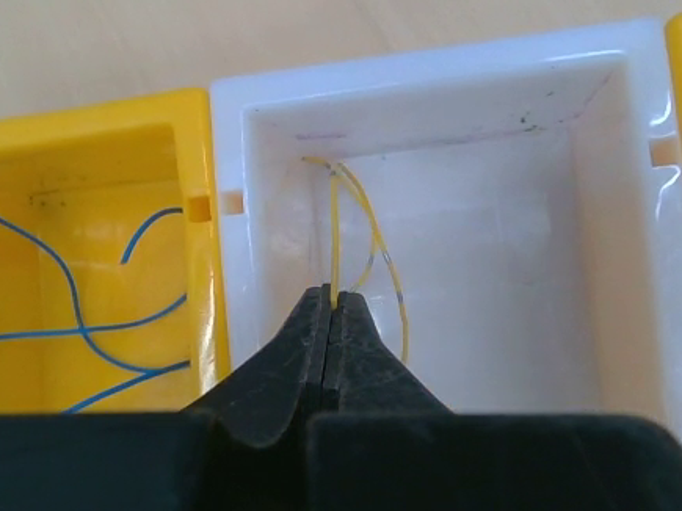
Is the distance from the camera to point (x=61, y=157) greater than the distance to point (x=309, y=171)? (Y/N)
N
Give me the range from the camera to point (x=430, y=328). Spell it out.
Two hundred thirty millimetres
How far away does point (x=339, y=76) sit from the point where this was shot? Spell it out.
One hundred sixty-two millimetres
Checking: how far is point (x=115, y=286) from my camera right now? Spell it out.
Two hundred fifty-three millimetres
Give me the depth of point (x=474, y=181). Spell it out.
Two hundred twenty-seven millimetres
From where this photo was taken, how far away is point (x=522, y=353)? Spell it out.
Two hundred twenty-four millimetres
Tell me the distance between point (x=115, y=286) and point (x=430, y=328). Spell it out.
One hundred twenty-eight millimetres
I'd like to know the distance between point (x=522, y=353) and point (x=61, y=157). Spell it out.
One hundred seventy millimetres
